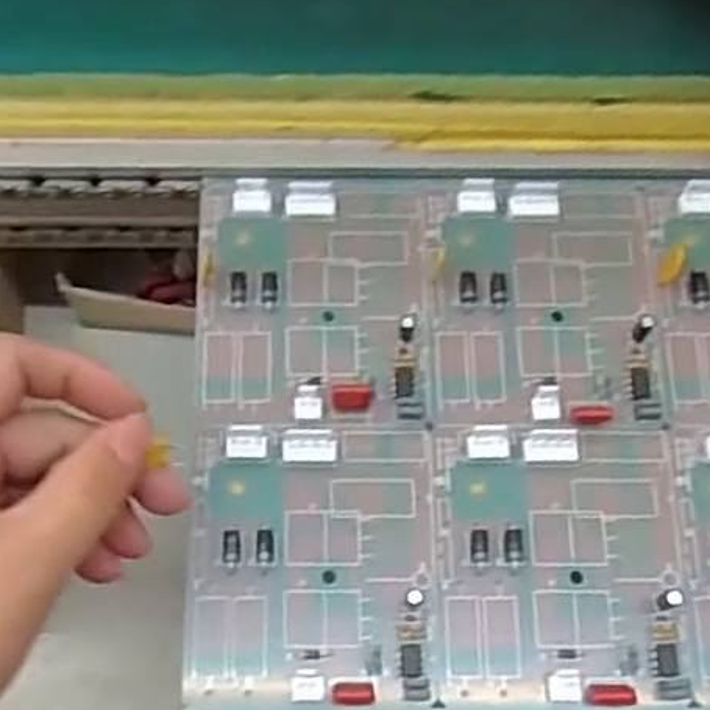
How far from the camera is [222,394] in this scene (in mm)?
316

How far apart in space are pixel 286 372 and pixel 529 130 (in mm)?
115

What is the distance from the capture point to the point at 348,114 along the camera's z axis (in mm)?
345

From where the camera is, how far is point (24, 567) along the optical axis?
0.230 meters

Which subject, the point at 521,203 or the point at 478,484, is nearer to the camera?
the point at 478,484

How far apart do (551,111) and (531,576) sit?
6.06 inches

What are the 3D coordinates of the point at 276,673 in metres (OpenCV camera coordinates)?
(-0.022, 0.091, 0.284)

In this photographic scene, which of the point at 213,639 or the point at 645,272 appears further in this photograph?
the point at 645,272

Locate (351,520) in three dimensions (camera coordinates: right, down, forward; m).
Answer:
(-0.001, 0.050, 0.302)

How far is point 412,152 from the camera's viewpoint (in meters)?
0.346

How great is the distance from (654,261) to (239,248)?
13.4 centimetres

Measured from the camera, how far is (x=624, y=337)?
32.9 cm

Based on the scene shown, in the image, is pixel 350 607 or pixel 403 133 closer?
pixel 350 607

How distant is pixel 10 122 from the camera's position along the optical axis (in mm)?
335

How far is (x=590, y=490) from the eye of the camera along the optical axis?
1.015 feet

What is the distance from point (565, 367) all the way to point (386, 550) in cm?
8.2

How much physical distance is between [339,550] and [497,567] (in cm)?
4.7

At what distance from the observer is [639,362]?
32.4 centimetres

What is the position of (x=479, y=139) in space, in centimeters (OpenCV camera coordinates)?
(4.1, -7.0, 34.7)

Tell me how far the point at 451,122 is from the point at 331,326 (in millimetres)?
80

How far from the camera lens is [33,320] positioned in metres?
0.431
